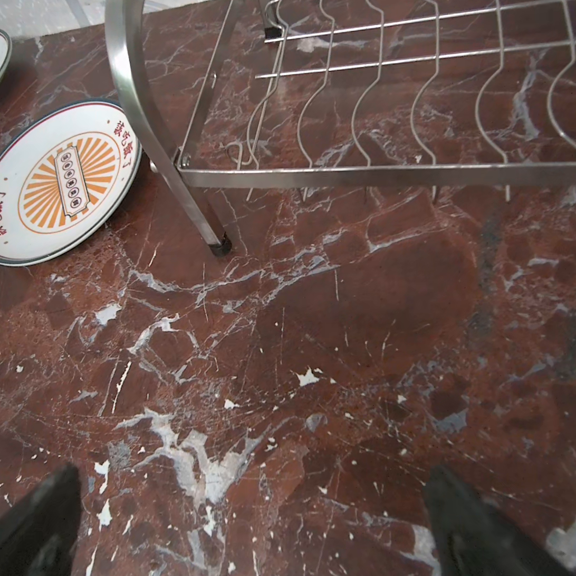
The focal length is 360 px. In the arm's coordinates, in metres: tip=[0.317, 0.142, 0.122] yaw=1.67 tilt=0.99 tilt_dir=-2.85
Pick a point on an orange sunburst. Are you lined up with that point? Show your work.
Orange sunburst: at (41, 210)
Where the gripper would land if lowered vertically: (309, 484)
Gap right in the image ≈ -0.234 m
Gap up in the image ≈ 0.208 m
Image right, in the arm's axes = (cos(yaw), sin(yaw)) = (cos(1.67), sin(1.67)) = (-0.099, 0.995)
Image up, in the arm's axes = (-sin(yaw), cos(yaw)) = (-0.995, -0.099)
Move = gap right · image right + gap up · image up = -0.234 · (-0.099, 0.995) + 0.208 · (-0.995, -0.099) = (-0.184, -0.253) m
New position = tip + move = (0.317, 0.142) + (-0.184, -0.253) = (0.133, -0.111) m
Distance to move = √((-0.184)² + (-0.253)²) = 0.313 m
Lined up (within 0.02 m)? 0.313 ≥ 0.02, so no
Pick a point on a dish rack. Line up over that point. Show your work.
Dish rack: at (516, 71)
Where the gripper would land if lowered vertically: (309, 484)
Gap right in the image ≈ 0.172 m
Gap up in the image ≈ 0.253 m
Image right, in the arm's axes = (cos(yaw), sin(yaw)) = (cos(1.67), sin(1.67)) = (-0.099, 0.995)
Image up, in the arm's axes = (-sin(yaw), cos(yaw)) = (-0.995, -0.099)
Move = gap right · image right + gap up · image up = 0.172 · (-0.099, 0.995) + 0.253 · (-0.995, -0.099) = (-0.269, 0.146) m
New position = tip + move = (0.317, 0.142) + (-0.269, 0.146) = (0.048, 0.288) m
Distance to move = √((-0.269)² + 0.146²) = 0.306 m
Lined up before moving (within 0.02 m)? 0.306 ≥ 0.02, so no
